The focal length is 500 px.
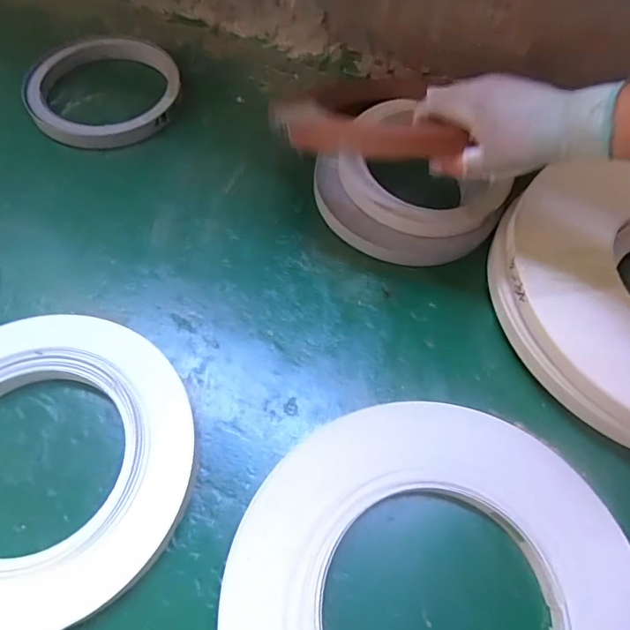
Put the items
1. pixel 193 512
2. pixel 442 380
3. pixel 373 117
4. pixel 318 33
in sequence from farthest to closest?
pixel 318 33 > pixel 373 117 > pixel 442 380 > pixel 193 512

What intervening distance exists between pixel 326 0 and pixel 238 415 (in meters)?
0.569

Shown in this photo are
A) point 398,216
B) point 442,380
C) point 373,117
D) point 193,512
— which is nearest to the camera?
point 193,512

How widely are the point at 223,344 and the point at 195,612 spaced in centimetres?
24.9

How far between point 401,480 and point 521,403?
156mm

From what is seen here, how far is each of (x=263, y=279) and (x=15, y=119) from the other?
0.449m

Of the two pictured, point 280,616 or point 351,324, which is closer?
point 280,616

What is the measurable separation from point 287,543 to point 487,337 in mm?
297

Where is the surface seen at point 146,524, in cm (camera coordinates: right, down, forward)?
(-14.6, 18.1, 42.7)

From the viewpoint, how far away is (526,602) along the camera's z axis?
16.86 inches

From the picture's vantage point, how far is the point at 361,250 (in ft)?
1.943

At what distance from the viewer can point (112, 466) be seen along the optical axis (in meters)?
0.468

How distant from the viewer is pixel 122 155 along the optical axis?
65.3 centimetres

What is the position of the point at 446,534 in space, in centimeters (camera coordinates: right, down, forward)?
(12.0, 20.0, 45.2)

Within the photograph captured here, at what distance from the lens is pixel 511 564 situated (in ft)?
1.446

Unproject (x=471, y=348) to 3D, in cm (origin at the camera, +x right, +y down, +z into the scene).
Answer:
(17.0, 3.7, 53.7)

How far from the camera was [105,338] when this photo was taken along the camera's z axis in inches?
19.85

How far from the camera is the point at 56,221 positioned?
0.608m

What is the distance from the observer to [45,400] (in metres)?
0.492

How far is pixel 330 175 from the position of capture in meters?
0.587

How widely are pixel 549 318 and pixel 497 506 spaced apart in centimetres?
18.5

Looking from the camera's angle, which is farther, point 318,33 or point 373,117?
point 318,33

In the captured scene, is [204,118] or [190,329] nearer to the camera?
[190,329]
